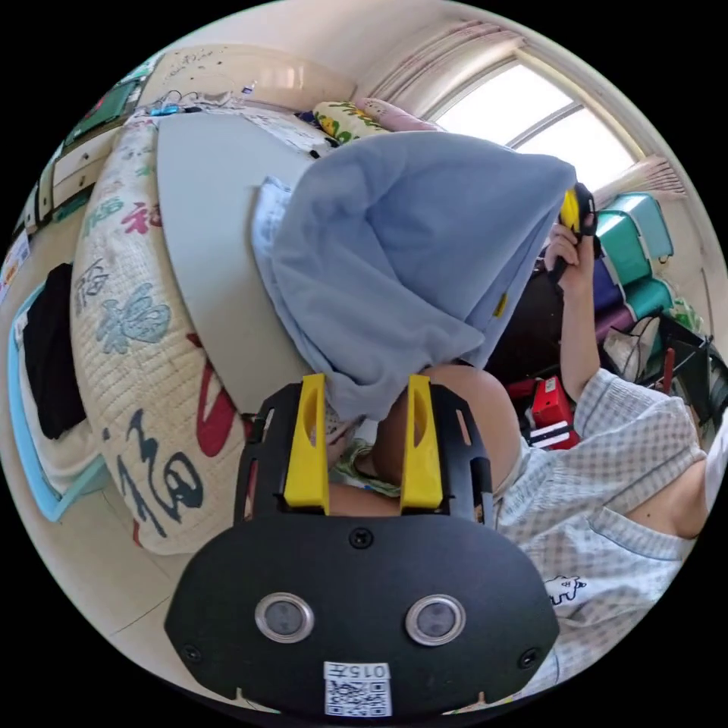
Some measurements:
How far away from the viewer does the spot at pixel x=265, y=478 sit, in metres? Around 0.065 m.
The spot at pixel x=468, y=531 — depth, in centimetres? 4.4 cm from the camera.
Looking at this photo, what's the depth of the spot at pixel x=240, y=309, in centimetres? 17.8 cm.
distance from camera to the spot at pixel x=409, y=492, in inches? It's about 2.4 in away.
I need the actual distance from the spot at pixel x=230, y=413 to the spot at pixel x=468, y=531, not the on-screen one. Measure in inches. approx 7.1 in
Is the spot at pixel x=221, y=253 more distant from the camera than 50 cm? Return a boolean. false
